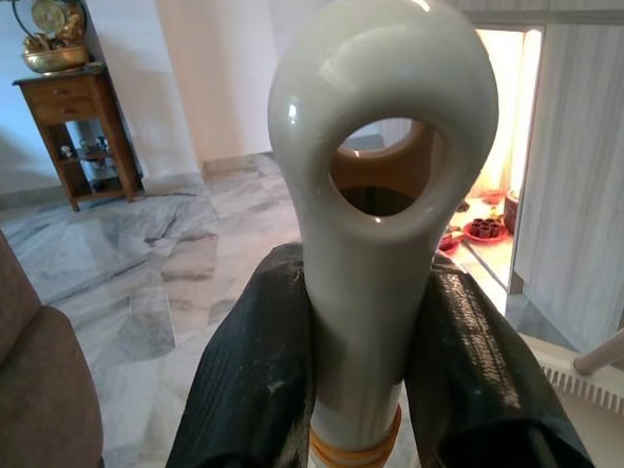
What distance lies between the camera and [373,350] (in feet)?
0.242

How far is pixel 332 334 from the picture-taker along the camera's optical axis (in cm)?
7.2

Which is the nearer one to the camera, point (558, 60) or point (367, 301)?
point (367, 301)

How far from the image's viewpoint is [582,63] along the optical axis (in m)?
0.835

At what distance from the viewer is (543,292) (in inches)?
42.81

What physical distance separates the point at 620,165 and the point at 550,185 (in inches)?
8.22

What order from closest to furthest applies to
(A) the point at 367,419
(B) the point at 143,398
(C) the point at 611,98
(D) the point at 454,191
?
(D) the point at 454,191
(A) the point at 367,419
(C) the point at 611,98
(B) the point at 143,398

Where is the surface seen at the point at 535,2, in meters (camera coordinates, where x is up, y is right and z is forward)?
(0.524, 0.507, 0.948)

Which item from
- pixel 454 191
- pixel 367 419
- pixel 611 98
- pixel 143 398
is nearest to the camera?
pixel 454 191

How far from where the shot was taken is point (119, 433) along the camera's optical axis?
100.4cm

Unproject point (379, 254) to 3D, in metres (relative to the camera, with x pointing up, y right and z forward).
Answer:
(-0.003, 0.010, 0.061)

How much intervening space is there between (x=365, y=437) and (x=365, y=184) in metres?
0.059

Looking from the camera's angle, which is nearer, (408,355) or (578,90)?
(408,355)

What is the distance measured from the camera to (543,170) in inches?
39.71

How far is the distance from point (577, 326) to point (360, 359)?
1.103 metres

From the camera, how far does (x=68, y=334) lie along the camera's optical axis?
2.727 feet

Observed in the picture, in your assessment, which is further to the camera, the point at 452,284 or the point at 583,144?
the point at 583,144

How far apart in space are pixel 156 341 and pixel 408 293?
52.34 inches

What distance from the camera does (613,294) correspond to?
2.762 feet

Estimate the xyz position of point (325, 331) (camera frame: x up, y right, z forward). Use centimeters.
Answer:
(-1.6, 0.2, 7.2)

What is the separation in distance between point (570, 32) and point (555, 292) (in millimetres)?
587

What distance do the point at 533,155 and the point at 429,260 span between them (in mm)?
1123

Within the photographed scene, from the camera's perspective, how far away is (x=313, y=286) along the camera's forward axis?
0.070m
